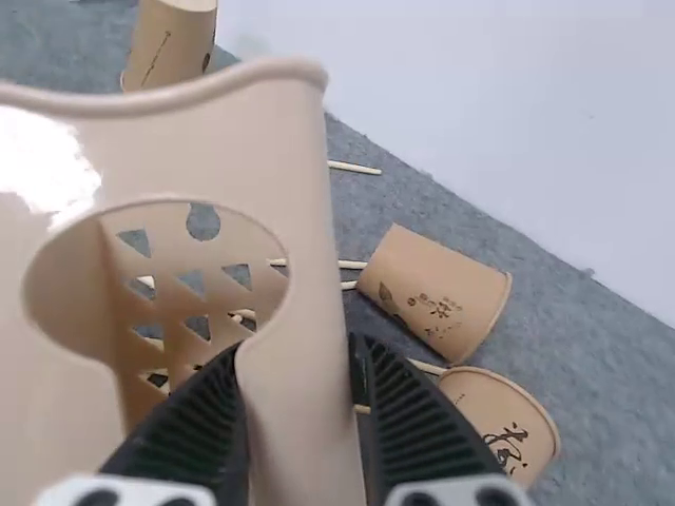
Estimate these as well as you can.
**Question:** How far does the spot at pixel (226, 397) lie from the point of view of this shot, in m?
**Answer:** 0.100 m

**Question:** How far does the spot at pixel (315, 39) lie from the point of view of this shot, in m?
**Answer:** 0.453 m

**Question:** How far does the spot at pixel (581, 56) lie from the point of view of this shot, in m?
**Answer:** 0.393 m

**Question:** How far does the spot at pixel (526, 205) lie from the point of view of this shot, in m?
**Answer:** 0.493 m

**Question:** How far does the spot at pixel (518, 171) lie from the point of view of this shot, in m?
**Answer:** 0.473 m

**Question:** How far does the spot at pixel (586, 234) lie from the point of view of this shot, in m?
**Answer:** 0.492 m

